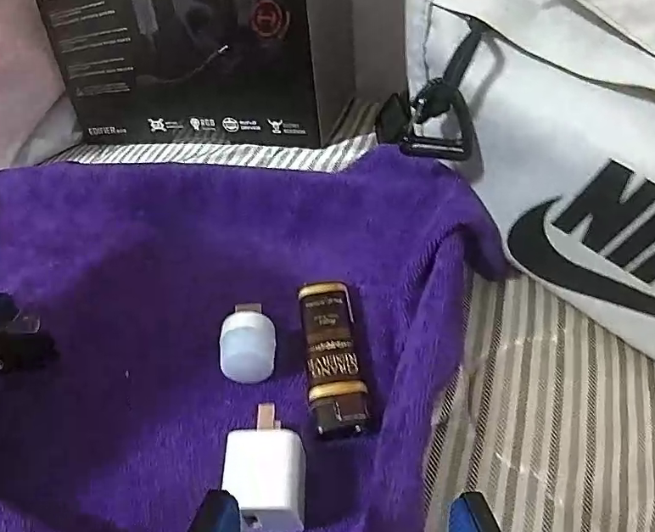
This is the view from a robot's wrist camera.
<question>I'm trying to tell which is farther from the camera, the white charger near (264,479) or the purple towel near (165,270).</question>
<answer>the purple towel</answer>
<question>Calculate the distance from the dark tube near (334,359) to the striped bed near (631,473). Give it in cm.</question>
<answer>13.3 centimetres</answer>
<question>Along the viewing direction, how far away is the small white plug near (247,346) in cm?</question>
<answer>20.6 centimetres</answer>
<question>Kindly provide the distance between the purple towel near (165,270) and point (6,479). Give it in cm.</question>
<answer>13.6 centimetres</answer>
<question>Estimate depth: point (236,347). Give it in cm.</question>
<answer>20.7 centimetres</answer>
